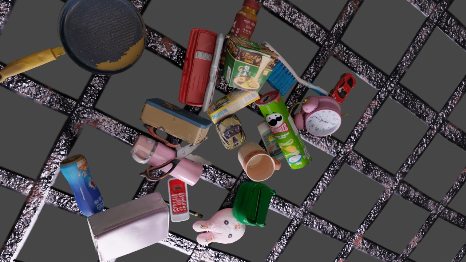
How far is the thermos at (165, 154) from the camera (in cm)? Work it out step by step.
Edges: (133, 145), (200, 176)
Actual size across the line of sight ≈ 20.2 cm
Size in pixels = √((200 - 133)² + (176 - 145)²) = 74 px
Focal length ≈ 330 px
Distance from the camera = focal length · actual size / size in pixels = 330 · 20.2 / 74 = 90.1 cm
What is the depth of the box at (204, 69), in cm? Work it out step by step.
Edges: (207, 30), (193, 106)
Actual size across the line of sight ≈ 19.7 cm
Size in pixels = √((207 - 193)² + (106 - 30)²) = 77 px
Distance from the camera = focal length · actual size / size in pixels = 330 · 19.7 / 77 = 84.4 cm
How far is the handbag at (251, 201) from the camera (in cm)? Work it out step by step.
Edges: (259, 182), (245, 224)
Actual size across the line of sight ≈ 13.6 cm
Size in pixels = √((259 - 245)² + (224 - 182)²) = 44 px
Distance from the camera = focal length · actual size / size in pixels = 330 · 13.6 / 44 = 102.0 cm
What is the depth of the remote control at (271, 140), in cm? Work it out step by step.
Edges: (260, 122), (279, 160)
Actual size across the line of sight ≈ 12.8 cm
Size in pixels = √((279 - 260)² + (160 - 122)²) = 42 px
Distance from the camera = focal length · actual size / size in pixels = 330 · 12.8 / 42 = 100.6 cm
